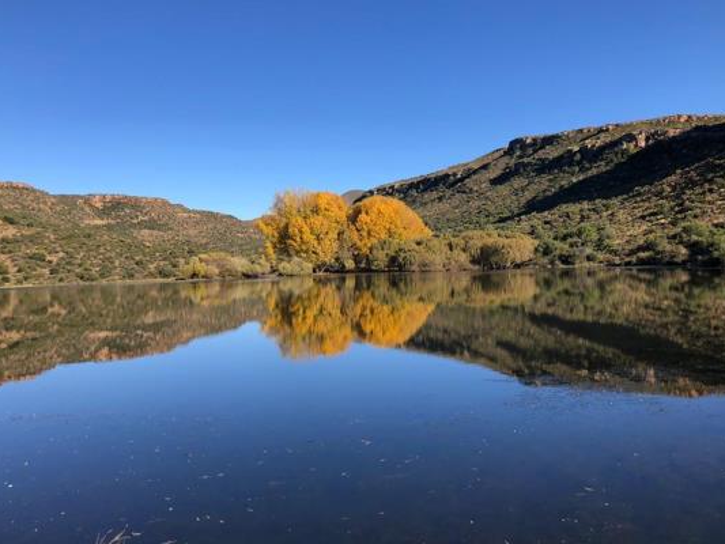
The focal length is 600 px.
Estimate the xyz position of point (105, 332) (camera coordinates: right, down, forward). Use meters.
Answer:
(-10.63, 2.50, 24.75)

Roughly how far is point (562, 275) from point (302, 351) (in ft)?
128

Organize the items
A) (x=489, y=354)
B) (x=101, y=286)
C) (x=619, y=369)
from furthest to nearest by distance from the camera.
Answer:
(x=101, y=286)
(x=489, y=354)
(x=619, y=369)

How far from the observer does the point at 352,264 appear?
239 feet

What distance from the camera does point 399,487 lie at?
25.9ft

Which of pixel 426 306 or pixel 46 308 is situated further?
pixel 46 308

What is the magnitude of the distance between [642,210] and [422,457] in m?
74.4

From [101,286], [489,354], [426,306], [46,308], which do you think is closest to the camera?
[489,354]

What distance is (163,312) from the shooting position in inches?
1257

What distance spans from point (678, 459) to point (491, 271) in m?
59.3

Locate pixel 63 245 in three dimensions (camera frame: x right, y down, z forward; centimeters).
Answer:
(-3629, -321, 7257)

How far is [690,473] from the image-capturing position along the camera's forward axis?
7.96 m

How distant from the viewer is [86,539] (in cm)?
672

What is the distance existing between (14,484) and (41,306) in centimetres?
3140

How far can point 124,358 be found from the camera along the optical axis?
19282mm

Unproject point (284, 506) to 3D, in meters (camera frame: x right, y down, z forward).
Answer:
(-0.96, 2.90, 7.41)

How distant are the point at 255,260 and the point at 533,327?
179ft

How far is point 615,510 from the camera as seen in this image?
22.8ft

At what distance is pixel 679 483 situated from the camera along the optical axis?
25.2ft

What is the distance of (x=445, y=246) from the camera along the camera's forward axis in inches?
2686

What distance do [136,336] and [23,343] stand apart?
396 cm

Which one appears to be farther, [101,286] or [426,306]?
[101,286]

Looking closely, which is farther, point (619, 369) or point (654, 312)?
point (654, 312)
